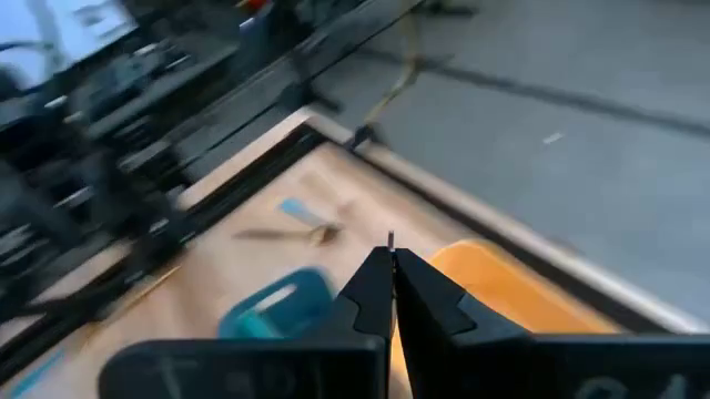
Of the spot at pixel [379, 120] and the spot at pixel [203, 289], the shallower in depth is the spot at pixel [203, 289].
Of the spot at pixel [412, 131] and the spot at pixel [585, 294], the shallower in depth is the spot at pixel [585, 294].
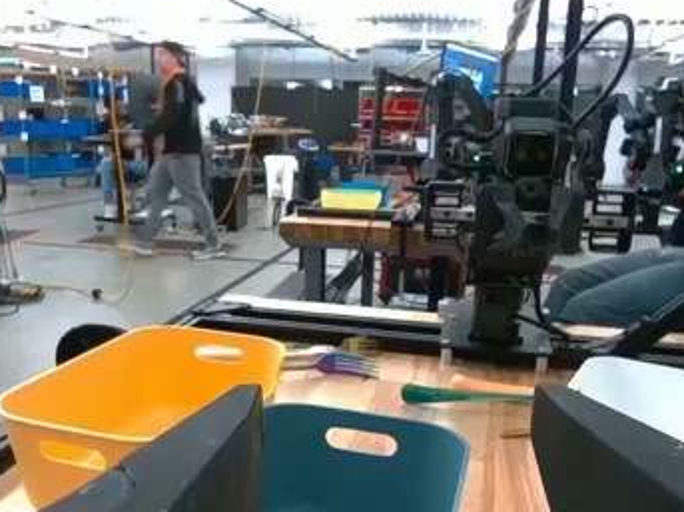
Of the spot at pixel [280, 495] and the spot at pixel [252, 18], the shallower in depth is the spot at pixel [280, 495].
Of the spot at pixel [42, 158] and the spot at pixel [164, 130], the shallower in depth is the spot at pixel [164, 130].
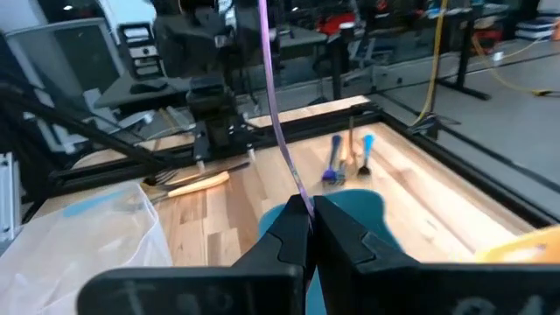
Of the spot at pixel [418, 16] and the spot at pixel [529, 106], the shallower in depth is the spot at pixel [418, 16].
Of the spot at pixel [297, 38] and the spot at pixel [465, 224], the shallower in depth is the spot at pixel [465, 224].
